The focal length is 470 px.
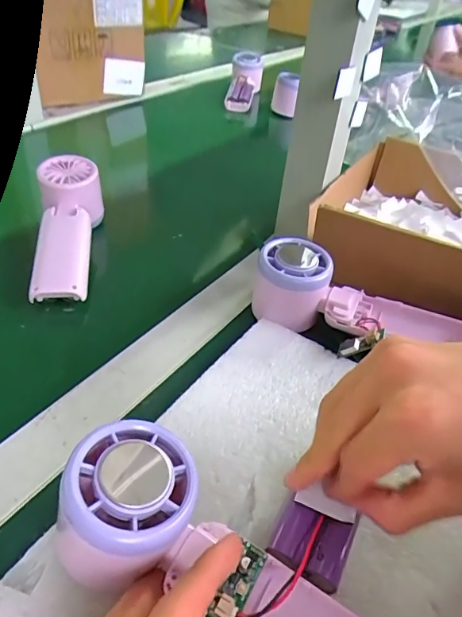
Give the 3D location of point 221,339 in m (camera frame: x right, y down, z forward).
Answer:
(-0.007, 0.023, 0.353)

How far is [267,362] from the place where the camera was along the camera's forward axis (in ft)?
1.082

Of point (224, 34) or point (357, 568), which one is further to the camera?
point (224, 34)

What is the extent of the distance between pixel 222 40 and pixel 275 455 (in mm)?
1283

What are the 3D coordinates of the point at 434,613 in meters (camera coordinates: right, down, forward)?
(0.094, 0.141, 0.219)

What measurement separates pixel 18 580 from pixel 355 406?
6.81 inches

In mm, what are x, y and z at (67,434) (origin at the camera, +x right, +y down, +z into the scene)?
(-99, 76, 285)

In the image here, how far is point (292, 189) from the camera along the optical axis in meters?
0.428

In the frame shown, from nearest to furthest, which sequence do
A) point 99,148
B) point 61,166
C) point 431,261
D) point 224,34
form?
point 431,261
point 61,166
point 99,148
point 224,34

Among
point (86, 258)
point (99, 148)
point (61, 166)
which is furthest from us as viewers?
point (99, 148)

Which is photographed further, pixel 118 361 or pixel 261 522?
pixel 118 361

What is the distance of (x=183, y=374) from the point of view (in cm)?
32.5

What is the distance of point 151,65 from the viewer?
2.310 meters

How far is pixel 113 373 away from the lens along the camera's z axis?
324 millimetres

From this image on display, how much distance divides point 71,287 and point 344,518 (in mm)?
255

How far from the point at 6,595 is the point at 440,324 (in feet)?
1.041

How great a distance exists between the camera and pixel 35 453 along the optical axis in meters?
0.273

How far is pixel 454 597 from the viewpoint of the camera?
225 millimetres

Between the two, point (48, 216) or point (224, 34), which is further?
point (224, 34)

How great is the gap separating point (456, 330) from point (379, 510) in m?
0.187

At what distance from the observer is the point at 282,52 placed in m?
1.122

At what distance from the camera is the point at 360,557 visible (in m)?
0.236

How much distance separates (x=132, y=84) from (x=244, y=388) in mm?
633
